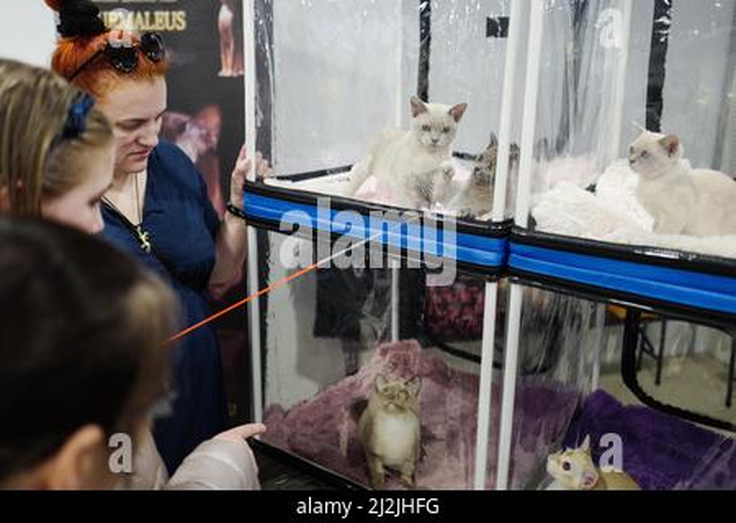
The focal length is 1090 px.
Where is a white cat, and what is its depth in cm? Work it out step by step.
Position in the image: (412, 157)
Edges: (354, 196), (465, 103)
Span in the image = √((465 − 354)² + (196 − 103)²) = 145 px
Physical span ≈ 28.5 cm
Depth = focal length × physical span ÷ span in the image = 1090 × 28.5 ÷ 145 = 214.2 cm
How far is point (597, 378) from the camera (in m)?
2.58
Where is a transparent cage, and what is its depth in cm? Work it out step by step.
Position in the image: (372, 355)
Edges: (260, 257), (493, 479)
Span in the image = √((493 − 260)² + (479 − 257)²) = 322 px
Physical span ≈ 69.6 cm
Depth = focal length × physical span ÷ span in the image = 1090 × 69.6 ÷ 322 = 235.6 cm
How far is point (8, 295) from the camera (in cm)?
121.9
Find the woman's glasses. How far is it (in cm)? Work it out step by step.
Position in the image: (128, 53)
Edges: (69, 77), (162, 44)
Span in the image = √((162 − 69)² + (77 − 44)²) = 99 px
Physical span ≈ 17.3 cm
Depth = focal length × physical span ÷ span in the image = 1090 × 17.3 ÷ 99 = 190.5 cm
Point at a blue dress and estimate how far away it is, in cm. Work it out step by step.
Position in the image: (188, 277)
Edges: (166, 143), (195, 447)
Span in the image = √((195 − 166)² + (447 − 143)²) = 305 px
Physical span ≈ 58.6 cm
Depth = focal length × physical span ÷ span in the image = 1090 × 58.6 ÷ 305 = 209.4 cm
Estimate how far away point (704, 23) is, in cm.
209.6
